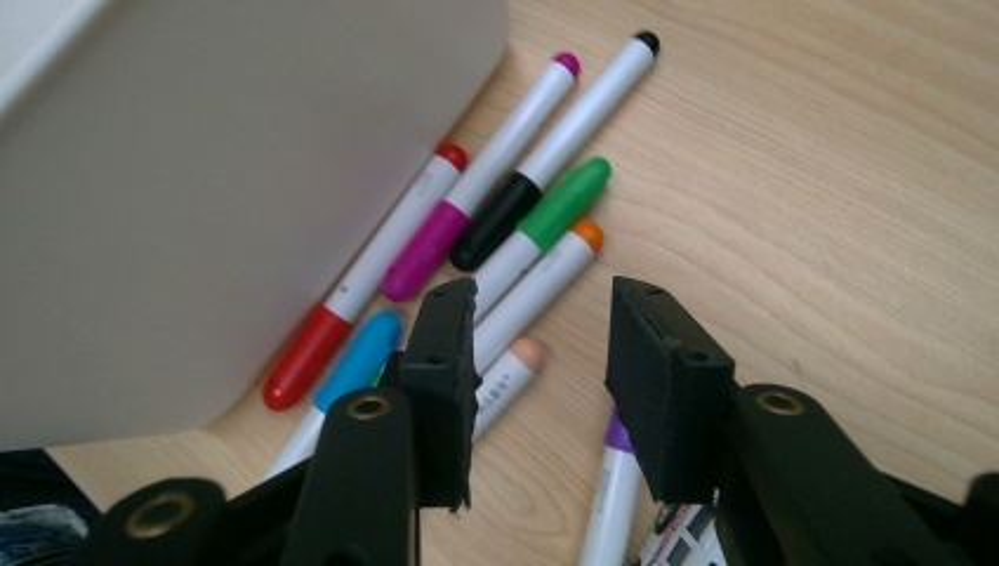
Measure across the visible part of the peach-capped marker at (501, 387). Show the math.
Physical span ≈ 1.5 cm
Endpoints: (487, 374), (515, 399)
Span in pixels = √((515 - 487)² + (399 - 374)²) = 38 px
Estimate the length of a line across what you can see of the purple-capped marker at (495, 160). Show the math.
Physical span ≈ 13.3 cm
Endpoints: (389, 299), (574, 57)
Span in pixels = √((574 - 389)² + (299 - 57)²) = 305 px
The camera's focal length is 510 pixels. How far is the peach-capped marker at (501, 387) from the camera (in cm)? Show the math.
Depth = focal length · physical span / span in pixels = 510 · 1.5 / 38 = 20.1 cm
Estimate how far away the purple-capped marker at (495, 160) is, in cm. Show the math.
Depth = focal length · physical span / span in pixels = 510 · 13.3 / 305 = 22.2 cm
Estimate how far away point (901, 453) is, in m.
0.184
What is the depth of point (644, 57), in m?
0.221
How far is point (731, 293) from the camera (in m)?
0.206
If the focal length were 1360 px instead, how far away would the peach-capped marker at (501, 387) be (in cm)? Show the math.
Depth = focal length · physical span / span in pixels = 1360 · 1.5 / 38 = 53.7 cm
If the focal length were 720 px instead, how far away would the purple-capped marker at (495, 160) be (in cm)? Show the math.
Depth = focal length · physical span / span in pixels = 720 · 13.3 / 305 = 31.4 cm
